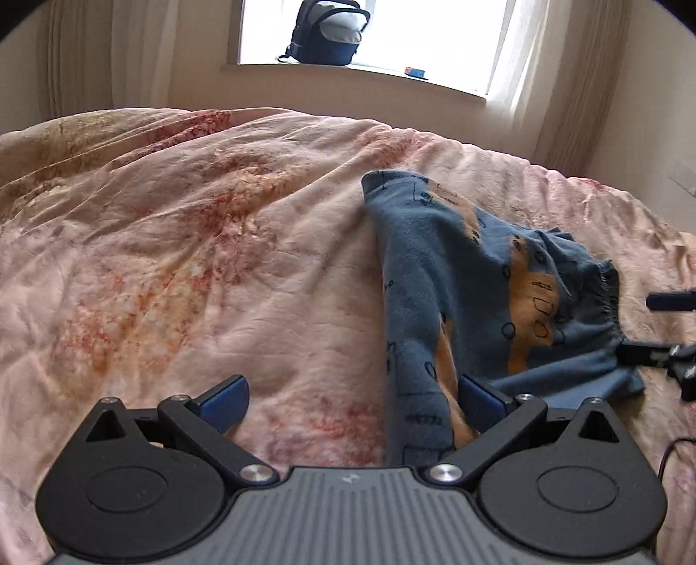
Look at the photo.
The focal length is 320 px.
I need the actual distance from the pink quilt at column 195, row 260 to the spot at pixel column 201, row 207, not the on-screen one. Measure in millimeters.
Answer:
Just about 60 mm.
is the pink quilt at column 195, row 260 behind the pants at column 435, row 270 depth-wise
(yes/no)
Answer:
Yes.
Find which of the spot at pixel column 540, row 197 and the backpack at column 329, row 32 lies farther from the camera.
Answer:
The backpack at column 329, row 32, it's more distant.
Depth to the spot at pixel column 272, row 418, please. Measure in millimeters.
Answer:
Around 144 mm.
